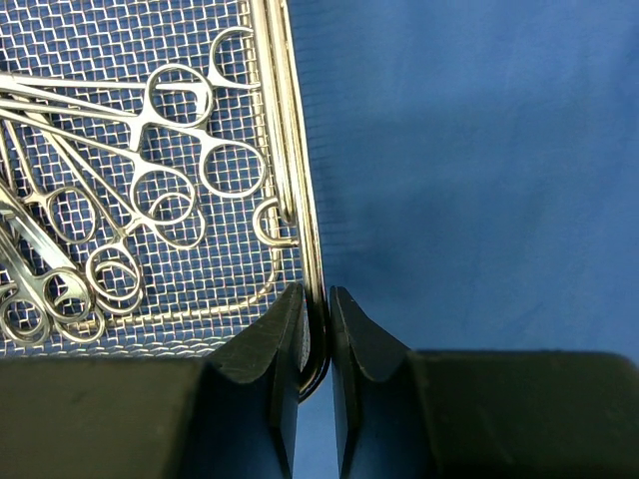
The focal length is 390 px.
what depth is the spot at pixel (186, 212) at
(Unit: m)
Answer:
Roughly 0.188 m.
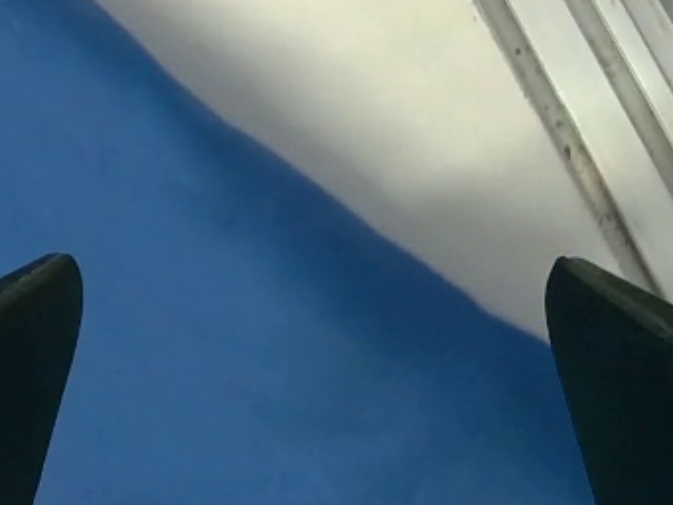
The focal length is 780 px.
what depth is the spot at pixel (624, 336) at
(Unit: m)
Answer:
Roughly 0.112 m.
